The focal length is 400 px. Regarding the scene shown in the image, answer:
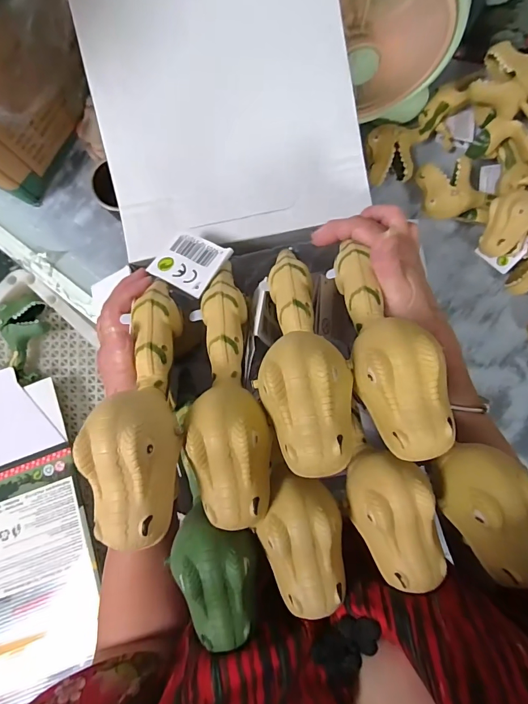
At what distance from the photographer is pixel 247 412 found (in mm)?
209

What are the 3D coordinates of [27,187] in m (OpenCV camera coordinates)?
(-0.301, -0.209, 0.514)

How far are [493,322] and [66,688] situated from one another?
591 millimetres

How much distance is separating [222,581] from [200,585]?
1.2 cm

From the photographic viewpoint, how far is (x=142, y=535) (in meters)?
0.18

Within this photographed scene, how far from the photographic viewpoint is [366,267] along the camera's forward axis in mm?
278

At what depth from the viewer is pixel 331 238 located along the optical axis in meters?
0.32

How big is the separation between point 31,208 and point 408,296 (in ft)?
1.69

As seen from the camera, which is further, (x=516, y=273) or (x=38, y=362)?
(x=38, y=362)

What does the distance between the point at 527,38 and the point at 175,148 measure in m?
0.48

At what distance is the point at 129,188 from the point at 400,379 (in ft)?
0.91

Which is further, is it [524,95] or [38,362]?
[38,362]

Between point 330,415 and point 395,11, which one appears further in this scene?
point 395,11

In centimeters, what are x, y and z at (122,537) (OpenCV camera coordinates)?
(-6.4, 8.3, 17.7)

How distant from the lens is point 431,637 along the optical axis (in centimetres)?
18.6

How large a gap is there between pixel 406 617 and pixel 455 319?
442mm

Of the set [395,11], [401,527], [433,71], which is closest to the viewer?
[401,527]

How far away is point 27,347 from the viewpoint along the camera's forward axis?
0.60 m

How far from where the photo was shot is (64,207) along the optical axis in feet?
1.80

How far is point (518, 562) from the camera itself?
0.20 meters

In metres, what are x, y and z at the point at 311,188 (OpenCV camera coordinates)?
(0.040, -0.139, 0.345)

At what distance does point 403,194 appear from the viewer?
55.0cm

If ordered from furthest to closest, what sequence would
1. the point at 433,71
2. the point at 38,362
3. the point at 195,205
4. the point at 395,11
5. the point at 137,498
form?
1. the point at 38,362
2. the point at 433,71
3. the point at 395,11
4. the point at 195,205
5. the point at 137,498
